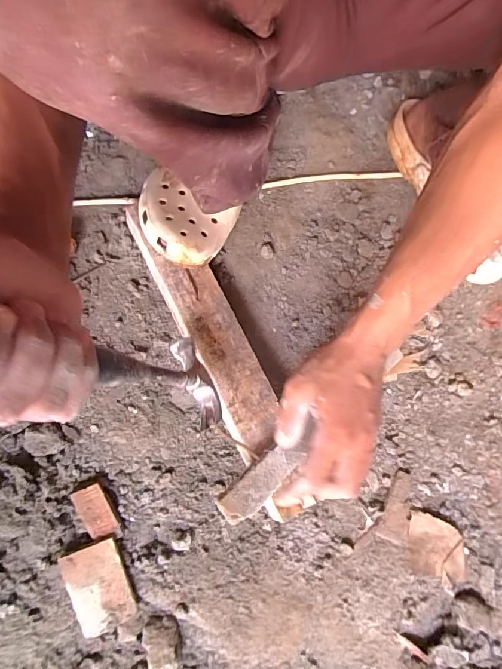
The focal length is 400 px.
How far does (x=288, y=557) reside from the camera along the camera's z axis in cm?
46.0

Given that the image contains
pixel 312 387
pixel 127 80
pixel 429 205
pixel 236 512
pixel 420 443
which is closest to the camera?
pixel 127 80

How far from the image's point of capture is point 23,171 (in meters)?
0.25

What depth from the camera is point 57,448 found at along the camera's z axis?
43.3 cm

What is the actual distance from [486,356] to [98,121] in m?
0.53

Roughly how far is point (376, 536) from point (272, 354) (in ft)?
0.81

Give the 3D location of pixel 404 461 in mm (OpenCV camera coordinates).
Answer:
(189, 156, 490)

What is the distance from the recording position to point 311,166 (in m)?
0.53

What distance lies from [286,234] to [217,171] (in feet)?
0.68

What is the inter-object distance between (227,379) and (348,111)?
1.341 ft

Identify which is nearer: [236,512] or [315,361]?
[315,361]

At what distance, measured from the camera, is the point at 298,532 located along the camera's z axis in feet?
1.53

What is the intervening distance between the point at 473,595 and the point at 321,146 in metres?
0.59

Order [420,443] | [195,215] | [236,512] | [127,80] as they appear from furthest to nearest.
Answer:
1. [420,443]
2. [195,215]
3. [236,512]
4. [127,80]

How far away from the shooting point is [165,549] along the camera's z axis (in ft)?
1.50

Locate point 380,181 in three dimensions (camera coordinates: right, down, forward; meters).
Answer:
(0.178, -0.210, 0.544)

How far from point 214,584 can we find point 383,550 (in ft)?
0.66

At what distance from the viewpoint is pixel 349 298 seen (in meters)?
0.52

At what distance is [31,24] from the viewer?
120 mm

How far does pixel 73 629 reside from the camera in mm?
443

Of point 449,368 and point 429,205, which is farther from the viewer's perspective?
point 449,368

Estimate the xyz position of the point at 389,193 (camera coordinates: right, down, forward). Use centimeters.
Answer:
(19.1, -19.3, 54.6)

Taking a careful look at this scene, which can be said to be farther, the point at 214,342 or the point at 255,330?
the point at 255,330
